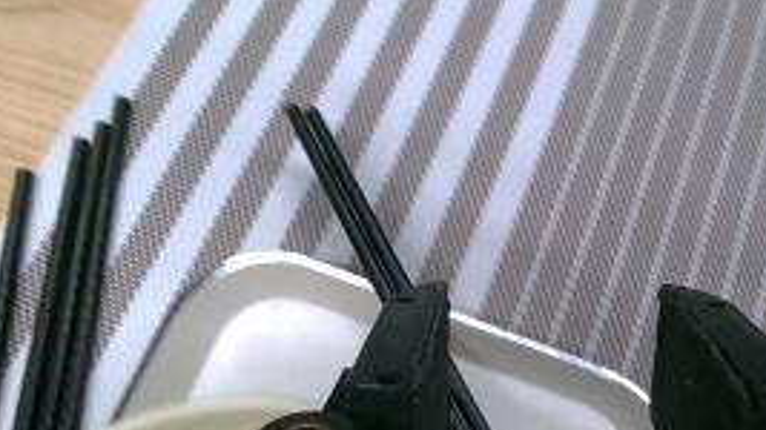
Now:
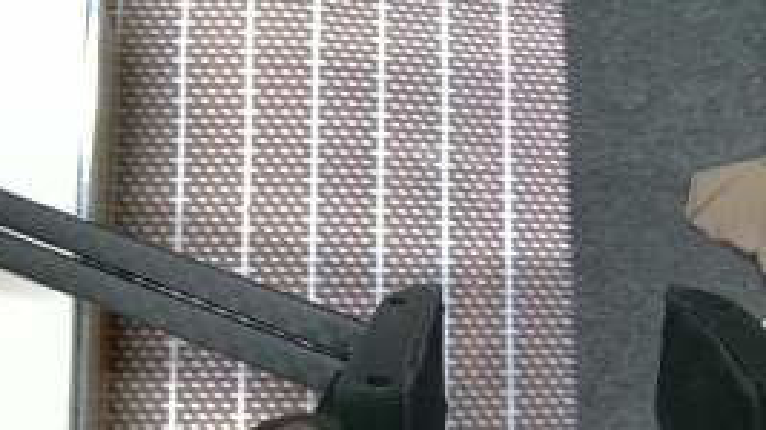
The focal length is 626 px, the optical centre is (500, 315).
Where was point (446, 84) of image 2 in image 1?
out of view
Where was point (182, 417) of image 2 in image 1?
out of view
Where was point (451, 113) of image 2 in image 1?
out of view
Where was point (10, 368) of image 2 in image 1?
out of view
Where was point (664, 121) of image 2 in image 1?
hidden
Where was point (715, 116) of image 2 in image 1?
out of view
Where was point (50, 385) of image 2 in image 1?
out of view
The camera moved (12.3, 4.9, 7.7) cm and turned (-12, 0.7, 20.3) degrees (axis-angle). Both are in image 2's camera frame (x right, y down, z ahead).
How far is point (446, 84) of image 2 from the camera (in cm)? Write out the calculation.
Same point in image 1: out of view, so can't triangulate
Depth by eye ≈ 12.8 cm
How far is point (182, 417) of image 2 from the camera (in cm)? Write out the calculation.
Same point in image 1: out of view, so can't triangulate
Depth by eye ≈ 11.7 cm
